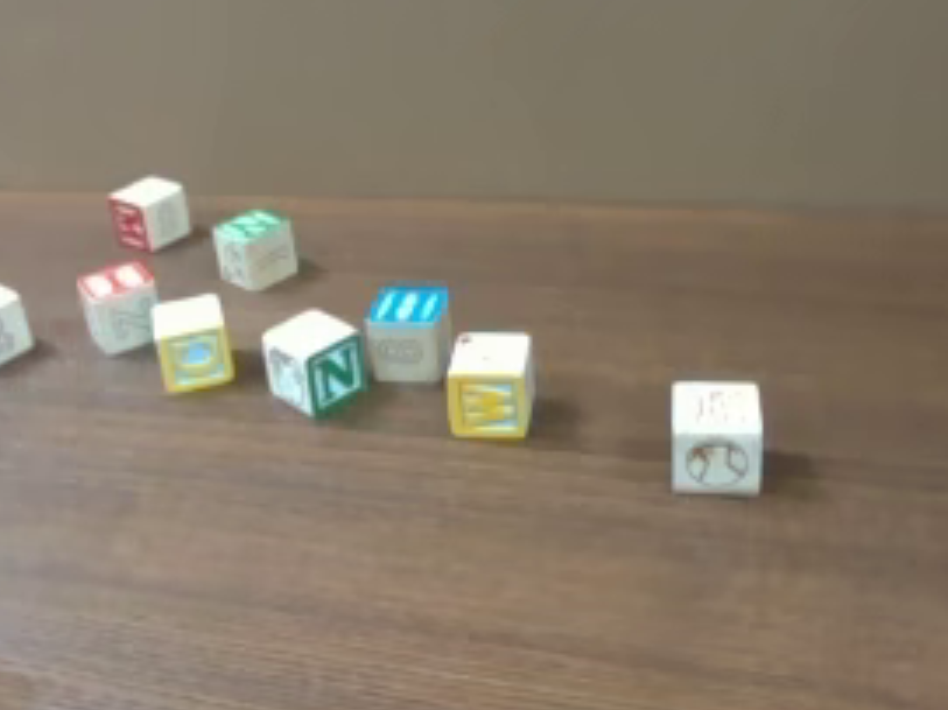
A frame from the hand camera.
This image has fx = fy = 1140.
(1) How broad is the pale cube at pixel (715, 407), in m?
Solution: 0.030m
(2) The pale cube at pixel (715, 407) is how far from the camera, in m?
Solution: 0.398m
